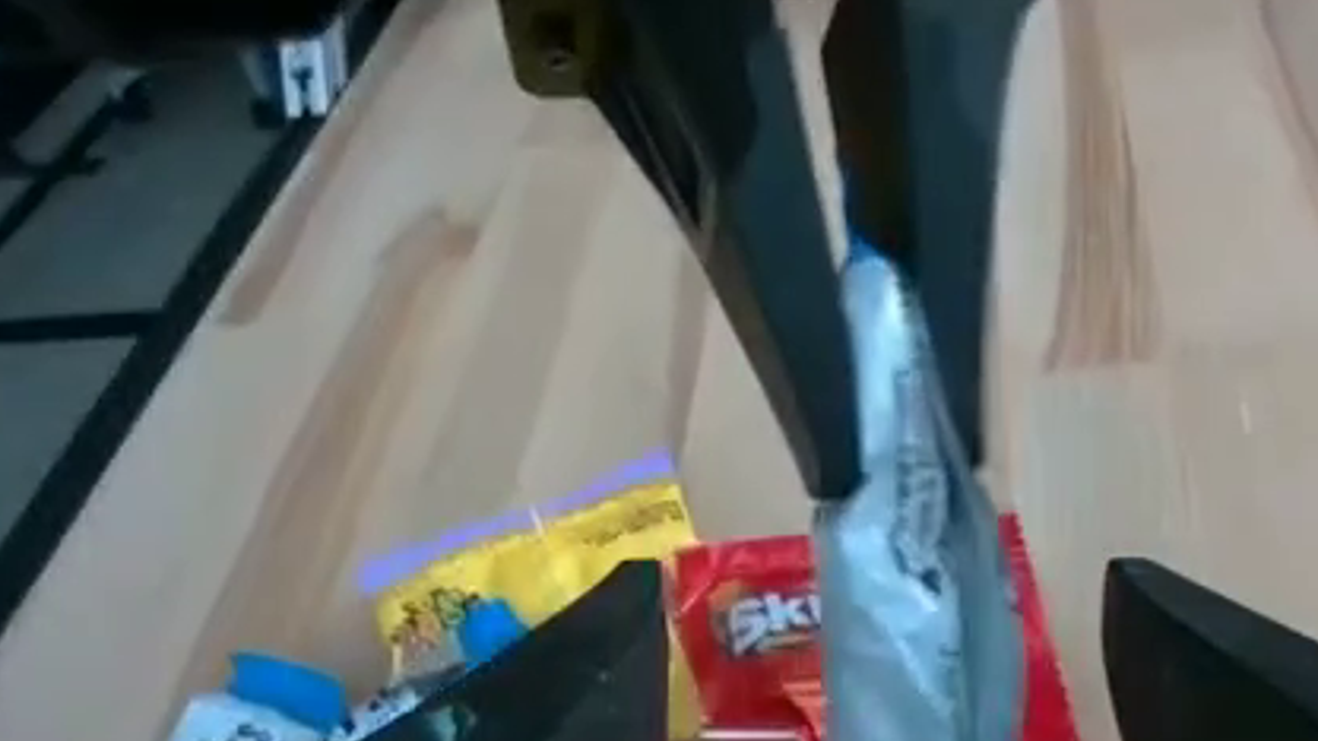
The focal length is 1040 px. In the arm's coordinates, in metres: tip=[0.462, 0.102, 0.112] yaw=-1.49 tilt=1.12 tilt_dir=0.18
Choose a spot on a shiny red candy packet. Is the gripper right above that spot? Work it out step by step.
Shiny red candy packet: pixel (746, 603)
Spot straight below the gripper: (917, 620)
Offset right in the picture ≈ -0.045 m
Offset up in the picture ≈ 0.071 m
Picture right, in the arm's axes = (cos(yaw), sin(yaw)) = (cos(-1.49), sin(-1.49)) = (0.081, -0.997)
Picture up, in the arm's axes = (-sin(yaw), cos(yaw)) = (0.997, 0.081)
Move = offset right · picture right + offset up · picture up = -0.045 · (0.081, -0.997) + 0.071 · (0.997, 0.081) = (0.067, 0.051) m
Target = tip + move = (0.462, 0.102) + (0.067, 0.051) = (0.529, 0.153) m
Length of the move = √(0.067² + 0.051²) = 0.084 m
Lined up (within 0.02 m)? 0.084 ≥ 0.02, so no
